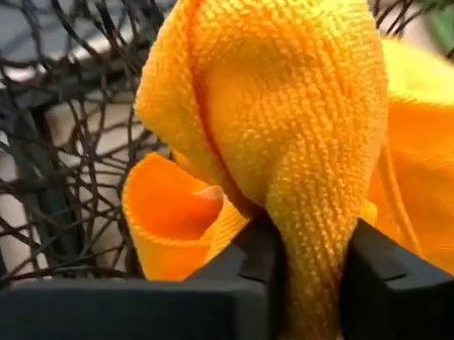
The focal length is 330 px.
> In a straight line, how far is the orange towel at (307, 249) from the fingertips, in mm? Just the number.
32
